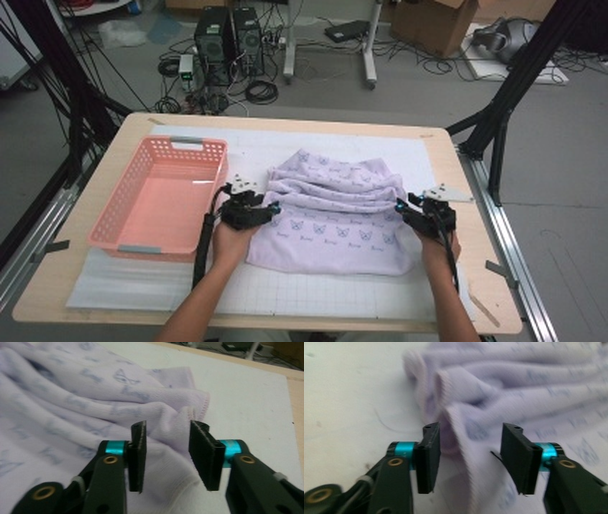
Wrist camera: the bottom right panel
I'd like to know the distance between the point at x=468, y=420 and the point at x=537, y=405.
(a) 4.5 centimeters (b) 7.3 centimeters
b
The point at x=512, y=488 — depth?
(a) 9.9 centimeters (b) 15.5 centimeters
a
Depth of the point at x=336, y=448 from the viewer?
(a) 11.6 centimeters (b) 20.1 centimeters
a
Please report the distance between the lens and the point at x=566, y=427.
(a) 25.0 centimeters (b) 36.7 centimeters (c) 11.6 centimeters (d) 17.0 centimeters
d
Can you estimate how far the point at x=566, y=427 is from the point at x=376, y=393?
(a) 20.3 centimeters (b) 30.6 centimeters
a
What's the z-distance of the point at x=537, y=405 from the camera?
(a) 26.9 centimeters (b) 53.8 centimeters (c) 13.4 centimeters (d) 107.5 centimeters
c
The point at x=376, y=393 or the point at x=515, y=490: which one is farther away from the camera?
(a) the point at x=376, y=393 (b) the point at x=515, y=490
a
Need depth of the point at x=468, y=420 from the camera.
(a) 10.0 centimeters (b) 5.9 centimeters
a
